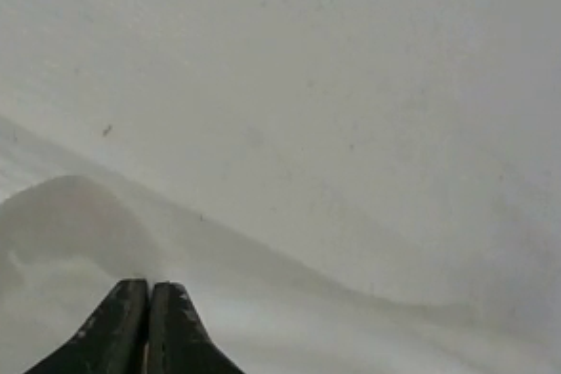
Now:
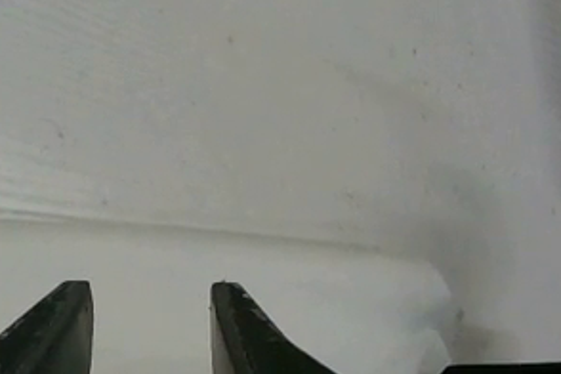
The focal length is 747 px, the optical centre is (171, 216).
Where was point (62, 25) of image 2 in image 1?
[219, 118]
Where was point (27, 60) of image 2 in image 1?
[187, 146]
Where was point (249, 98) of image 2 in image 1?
[357, 204]
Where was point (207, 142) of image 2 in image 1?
[316, 241]
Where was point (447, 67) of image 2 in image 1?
[525, 195]
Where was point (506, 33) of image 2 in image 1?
out of view
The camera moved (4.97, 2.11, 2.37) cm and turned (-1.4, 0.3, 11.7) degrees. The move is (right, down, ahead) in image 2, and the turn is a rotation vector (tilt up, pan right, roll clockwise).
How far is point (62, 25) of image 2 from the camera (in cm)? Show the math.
Match in image 1: (219, 118)
Lens distortion: small
Without the rotation = (219, 118) rotated by (1.4, -0.3, -11.7) degrees = (192, 92)
Shift in x = 192 − 62 = 130 px
Pixels from centre = 192 − 171 = 21 px
Depth = (focal length × move right − pixels from centre × move ahead) / shift = (747 × 4.97 − 21 × 2.37) / 130 = (3712.59 − 49.77) / 130 = 3662.82 / 130 = 28.2 cm
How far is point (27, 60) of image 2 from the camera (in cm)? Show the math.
Match in image 1: (187, 146)
Lens distortion: small
Without the rotation = (187, 146) rotated by (1.4, -0.3, -11.7) degrees = (167, 126)
Shift in x = 167 − 27 = 140 px
Pixels from centre = 167 − 171 = -4 px
Depth = (focal length × move right − pixels from centre × move ahead) / shift = (747 × 4.97 − (-4) × 2.37) / 140 = (3712.59 − (-9.48)) / 140 = 3722.07 / 140 = 26.6 cm
